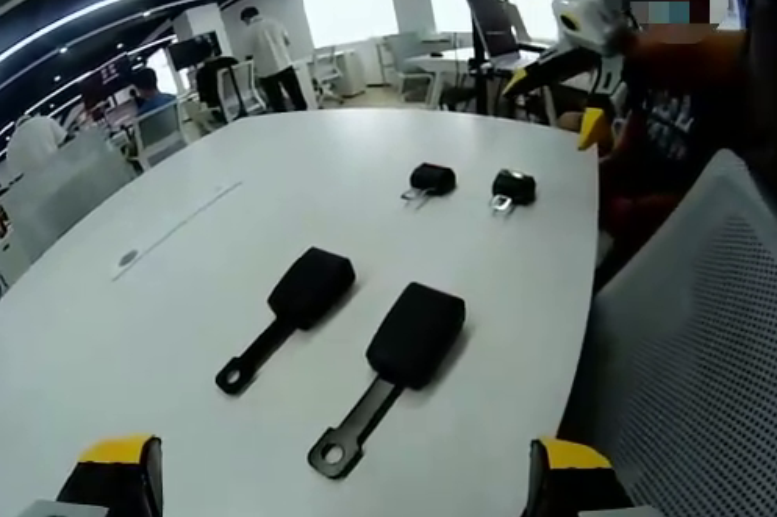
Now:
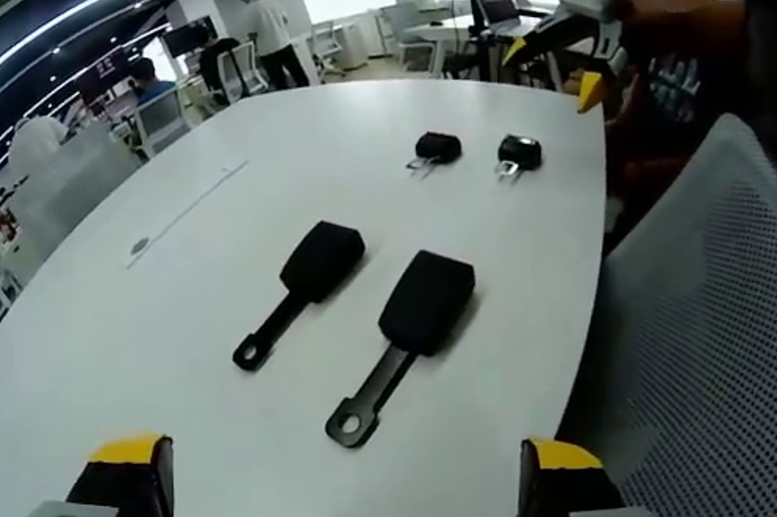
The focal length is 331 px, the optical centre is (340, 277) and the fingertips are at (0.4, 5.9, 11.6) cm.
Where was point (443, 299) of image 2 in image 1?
[433, 333]
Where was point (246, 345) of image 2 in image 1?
[229, 369]
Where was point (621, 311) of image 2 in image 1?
[610, 348]
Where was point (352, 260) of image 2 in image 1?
[342, 288]
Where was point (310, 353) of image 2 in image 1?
[294, 381]
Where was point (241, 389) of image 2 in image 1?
[223, 413]
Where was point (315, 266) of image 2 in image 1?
[303, 292]
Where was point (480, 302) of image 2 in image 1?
[470, 336]
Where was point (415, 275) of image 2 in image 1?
[404, 307]
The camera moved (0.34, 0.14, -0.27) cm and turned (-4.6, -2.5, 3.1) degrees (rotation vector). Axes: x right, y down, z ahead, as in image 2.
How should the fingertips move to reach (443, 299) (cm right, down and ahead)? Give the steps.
Match in image 1: (433, 333)
Lens distortion: small
Corrected for the turn = (433, 333) rotated by (4.6, 2.5, -3.1) degrees = (450, 301)
Shift in x = 450 - 443 = 7 px, too small to triangulate
Depth ≈ 21.8 cm
Right of the camera ≈ 7.1 cm
Down from the camera ≈ 1.5 cm
Offset = (right, down, depth) - fingertips = (7.1, 1.5, 21.8) - (0.4, 5.9, 11.6) = (6.7, -4.4, 10.2) cm
Would the fingertips close on that exact spot? no
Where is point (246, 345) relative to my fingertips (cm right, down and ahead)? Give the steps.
Match in image 1: (229, 369)
Lens distortion: small
Corrected for the turn = (229, 369) rotated by (4.6, 2.5, -3.1) degrees = (251, 345)
Shift in x = 251 - 246 = 5 px, too small to triangulate
Depth ≈ 26.2 cm
Right of the camera ≈ -7.8 cm
Down from the camera ≈ 5.6 cm
Offset = (right, down, depth) - fingertips = (-7.8, 5.6, 26.2) - (0.4, 5.9, 11.6) = (-8.2, -0.3, 14.6) cm
Would the fingertips close on that exact spot? no
